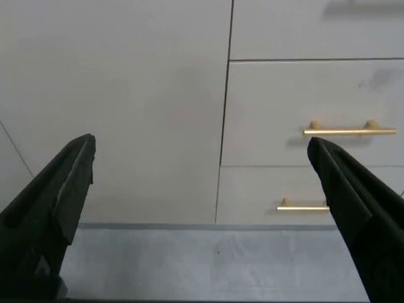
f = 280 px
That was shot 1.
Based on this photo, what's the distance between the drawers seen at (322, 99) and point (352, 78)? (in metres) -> 0.047
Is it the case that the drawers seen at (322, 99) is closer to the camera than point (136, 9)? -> No.
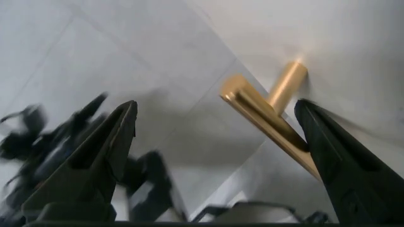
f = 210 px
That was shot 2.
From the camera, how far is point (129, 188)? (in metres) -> 0.723
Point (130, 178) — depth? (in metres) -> 0.719
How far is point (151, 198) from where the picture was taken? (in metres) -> 0.689
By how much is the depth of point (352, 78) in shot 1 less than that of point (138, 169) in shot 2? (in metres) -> 0.325
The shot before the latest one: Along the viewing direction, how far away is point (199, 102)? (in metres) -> 0.431
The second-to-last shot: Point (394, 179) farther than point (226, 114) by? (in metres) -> 0.131
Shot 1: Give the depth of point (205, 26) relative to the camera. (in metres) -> 0.351
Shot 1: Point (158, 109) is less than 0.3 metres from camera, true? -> No.
